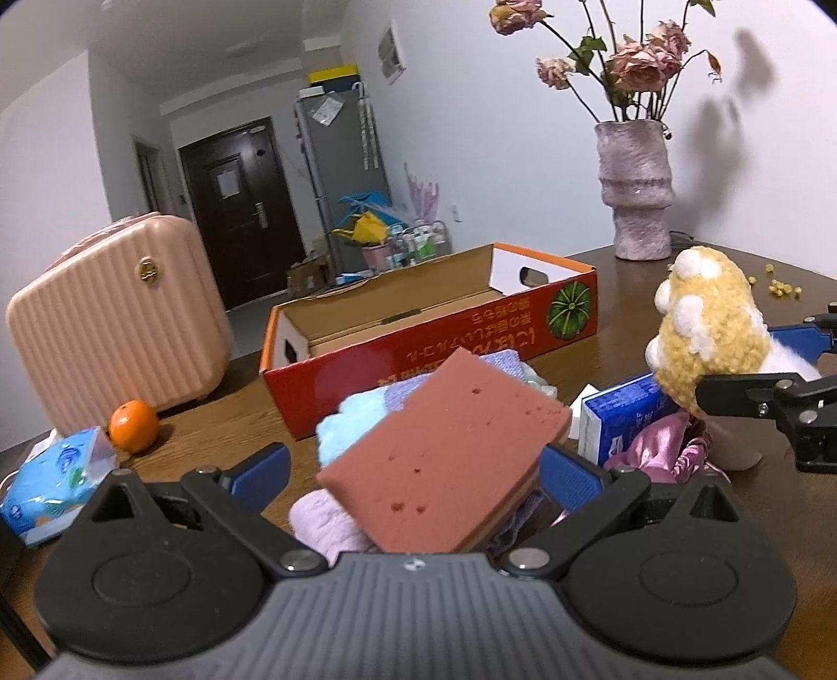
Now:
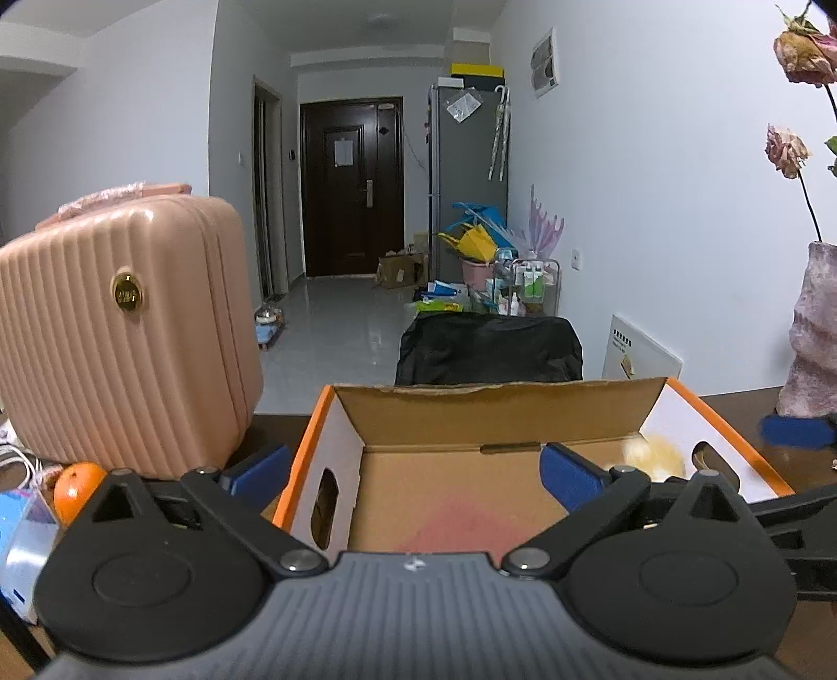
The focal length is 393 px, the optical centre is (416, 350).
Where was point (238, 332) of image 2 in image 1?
[212, 293]
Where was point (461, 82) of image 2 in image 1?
[321, 89]
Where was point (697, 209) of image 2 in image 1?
[535, 138]
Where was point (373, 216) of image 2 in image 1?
[270, 234]
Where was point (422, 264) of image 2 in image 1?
[327, 265]
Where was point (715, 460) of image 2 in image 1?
[535, 276]
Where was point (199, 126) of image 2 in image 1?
[96, 193]
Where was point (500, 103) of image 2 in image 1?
[360, 98]
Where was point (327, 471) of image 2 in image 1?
[286, 341]
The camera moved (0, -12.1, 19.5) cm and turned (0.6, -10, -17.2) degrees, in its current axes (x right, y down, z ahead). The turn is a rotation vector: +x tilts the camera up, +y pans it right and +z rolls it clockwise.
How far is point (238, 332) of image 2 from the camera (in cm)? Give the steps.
Same point in image 1: (212, 293)
Lens distortion: too large to triangulate
Depth ≈ 31.7 cm
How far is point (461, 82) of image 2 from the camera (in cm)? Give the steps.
Same point in image 1: (321, 89)
Lens distortion: too large to triangulate
Depth ≈ 229.9 cm
